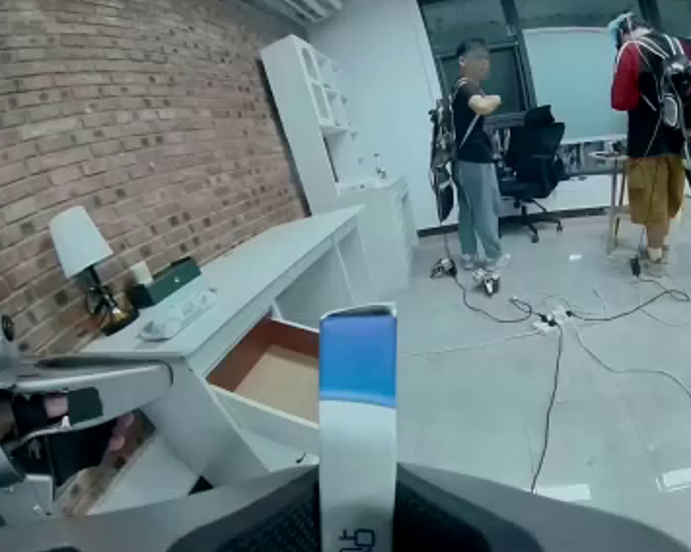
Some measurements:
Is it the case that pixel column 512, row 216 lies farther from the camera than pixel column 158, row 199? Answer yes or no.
Yes
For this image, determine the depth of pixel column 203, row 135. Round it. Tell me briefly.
Looks like 1.4 meters.
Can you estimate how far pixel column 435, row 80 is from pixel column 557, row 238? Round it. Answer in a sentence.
My estimate is 2.0 meters.
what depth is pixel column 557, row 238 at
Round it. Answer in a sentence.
It's about 2.4 meters away.
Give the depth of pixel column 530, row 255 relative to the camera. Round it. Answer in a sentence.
The camera is 2.2 meters from pixel column 530, row 255.
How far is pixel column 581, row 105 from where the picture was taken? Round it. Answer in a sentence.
The depth is 2.5 meters.
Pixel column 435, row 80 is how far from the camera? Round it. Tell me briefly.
Somewhere near 2.8 meters.
